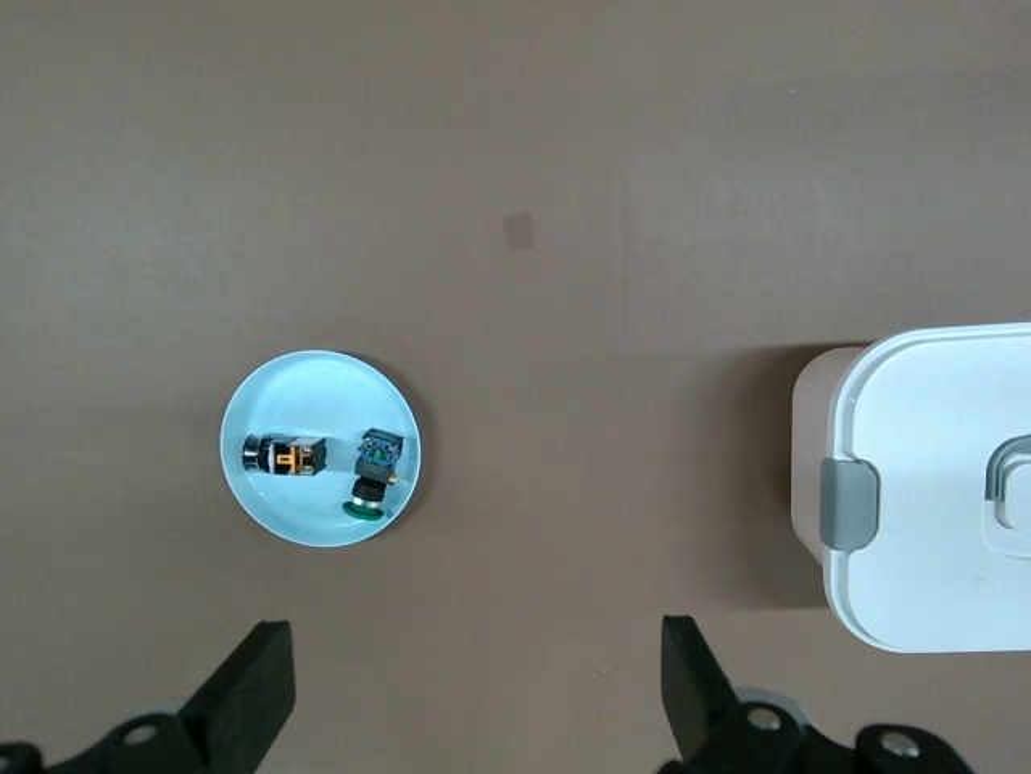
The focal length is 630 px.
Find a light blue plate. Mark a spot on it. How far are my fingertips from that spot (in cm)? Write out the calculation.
Where the fingertips would meet: pixel (481, 630), depth ≈ 16.4 cm
Light blue plate: pixel (331, 395), depth ≈ 58.0 cm
Ahead = object depth - fingertip depth = 58.0 - 16.4 = 41.6 cm
Right of the fingertips ≈ -16.6 cm
Down from the fingertips ≈ -6.1 cm
Total distance = √(ahead² + right² + down²) = √(41.6² + (-16.6)² + (-6.1)²) = 45.2 cm
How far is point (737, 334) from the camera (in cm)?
56.8
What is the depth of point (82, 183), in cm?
55.7
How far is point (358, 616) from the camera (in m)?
0.61
